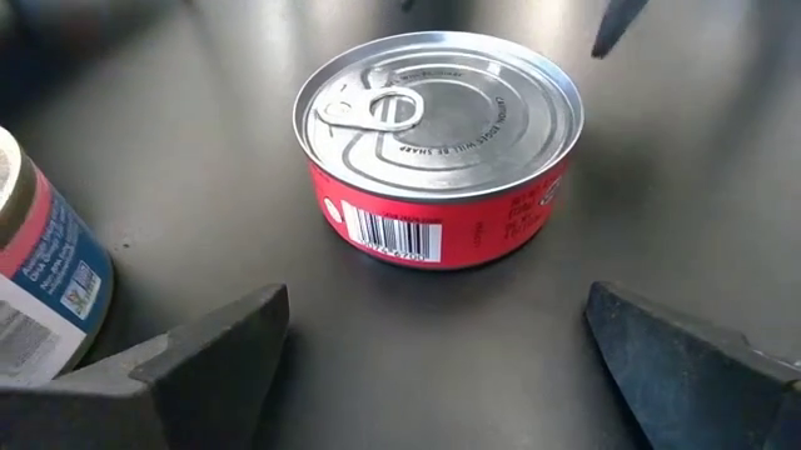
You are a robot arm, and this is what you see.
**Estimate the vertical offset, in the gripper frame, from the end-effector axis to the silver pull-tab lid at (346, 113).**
up by 1.8 inches

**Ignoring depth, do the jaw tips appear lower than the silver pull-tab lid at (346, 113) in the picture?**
yes

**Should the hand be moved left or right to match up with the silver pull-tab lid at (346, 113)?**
left

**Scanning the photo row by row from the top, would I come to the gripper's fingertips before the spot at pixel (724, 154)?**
no

